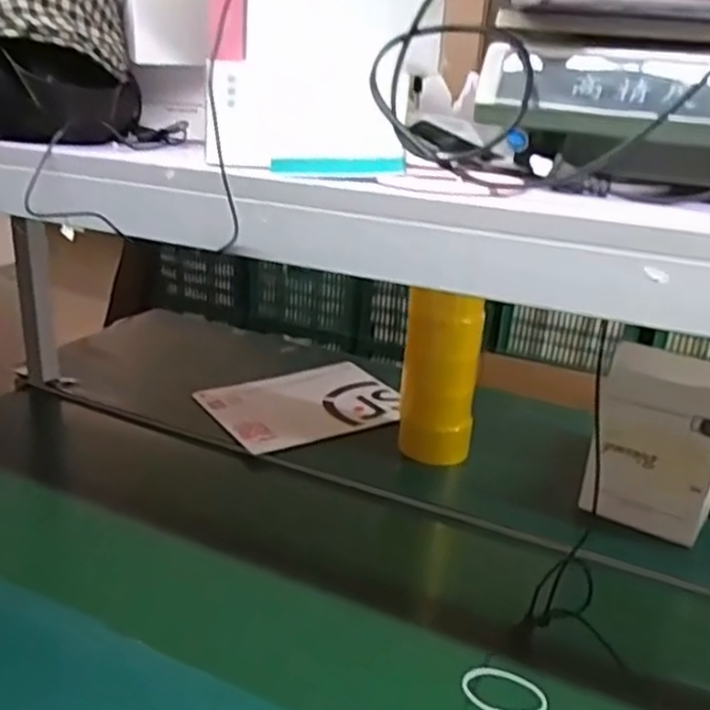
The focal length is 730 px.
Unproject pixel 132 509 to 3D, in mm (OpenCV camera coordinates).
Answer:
(-408, 284, 1305)

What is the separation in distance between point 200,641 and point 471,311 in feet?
2.567

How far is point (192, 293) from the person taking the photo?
291.1 cm

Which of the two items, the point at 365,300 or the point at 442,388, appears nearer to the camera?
the point at 442,388

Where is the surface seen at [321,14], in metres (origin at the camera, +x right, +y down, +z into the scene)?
(-0.033, -0.323, 0.707)

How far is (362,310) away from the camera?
8.479 feet

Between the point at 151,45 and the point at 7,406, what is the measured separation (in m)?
0.762

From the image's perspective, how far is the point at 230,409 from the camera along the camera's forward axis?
118.9 centimetres

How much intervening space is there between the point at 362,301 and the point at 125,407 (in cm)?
133.7

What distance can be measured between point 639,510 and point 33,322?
3.360 ft

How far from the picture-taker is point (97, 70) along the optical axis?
60.8 centimetres

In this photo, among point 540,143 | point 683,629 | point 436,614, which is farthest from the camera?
point 436,614

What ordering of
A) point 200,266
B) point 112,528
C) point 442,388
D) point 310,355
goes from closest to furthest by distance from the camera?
point 442,388
point 112,528
point 310,355
point 200,266

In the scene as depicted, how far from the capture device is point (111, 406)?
133.5 centimetres

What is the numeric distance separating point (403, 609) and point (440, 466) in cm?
27.3

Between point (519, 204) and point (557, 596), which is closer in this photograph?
point (519, 204)

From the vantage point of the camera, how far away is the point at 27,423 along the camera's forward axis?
1259 mm

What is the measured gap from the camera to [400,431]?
1102mm

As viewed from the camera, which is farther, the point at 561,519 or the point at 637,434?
the point at 561,519

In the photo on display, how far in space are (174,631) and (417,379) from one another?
26.52 inches

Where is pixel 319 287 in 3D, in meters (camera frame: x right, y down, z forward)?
(-0.135, -0.251, 2.739)

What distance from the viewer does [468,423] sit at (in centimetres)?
109.9

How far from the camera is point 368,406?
124.5cm
